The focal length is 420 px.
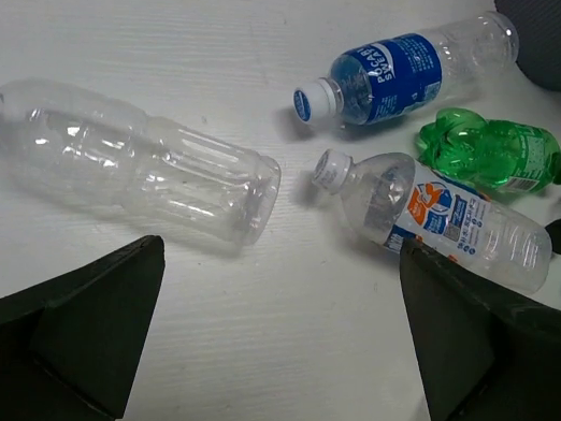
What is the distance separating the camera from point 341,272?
1.105 feet

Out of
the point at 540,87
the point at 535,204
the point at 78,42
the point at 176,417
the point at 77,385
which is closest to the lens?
the point at 77,385

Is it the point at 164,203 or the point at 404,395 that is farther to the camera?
the point at 404,395

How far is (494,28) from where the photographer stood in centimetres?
35.2

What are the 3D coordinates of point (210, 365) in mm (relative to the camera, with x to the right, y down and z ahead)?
(-49, 107, 296)

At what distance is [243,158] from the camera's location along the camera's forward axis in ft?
1.08

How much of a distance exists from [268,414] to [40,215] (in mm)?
207

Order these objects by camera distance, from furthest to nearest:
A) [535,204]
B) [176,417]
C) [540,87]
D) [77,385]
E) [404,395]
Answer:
1. [540,87]
2. [535,204]
3. [404,395]
4. [176,417]
5. [77,385]

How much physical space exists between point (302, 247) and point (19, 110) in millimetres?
223

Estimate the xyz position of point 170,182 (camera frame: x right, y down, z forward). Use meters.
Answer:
(-0.080, -0.021, 0.311)

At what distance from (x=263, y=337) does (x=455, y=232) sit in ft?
0.52

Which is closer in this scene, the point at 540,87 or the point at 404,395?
the point at 404,395

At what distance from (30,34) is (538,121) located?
1.546 feet

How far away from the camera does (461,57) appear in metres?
0.34

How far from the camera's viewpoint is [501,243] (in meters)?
0.31

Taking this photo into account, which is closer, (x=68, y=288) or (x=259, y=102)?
(x=68, y=288)

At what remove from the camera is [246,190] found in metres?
0.33

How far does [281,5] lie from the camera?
1.199ft

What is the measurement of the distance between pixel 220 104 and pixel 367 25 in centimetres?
16.7

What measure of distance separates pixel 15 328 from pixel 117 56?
0.942ft

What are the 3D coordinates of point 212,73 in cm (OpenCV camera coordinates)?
(-5.4, -11.0, 33.6)

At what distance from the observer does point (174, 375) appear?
0.947ft

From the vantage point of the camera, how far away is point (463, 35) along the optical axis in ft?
1.13
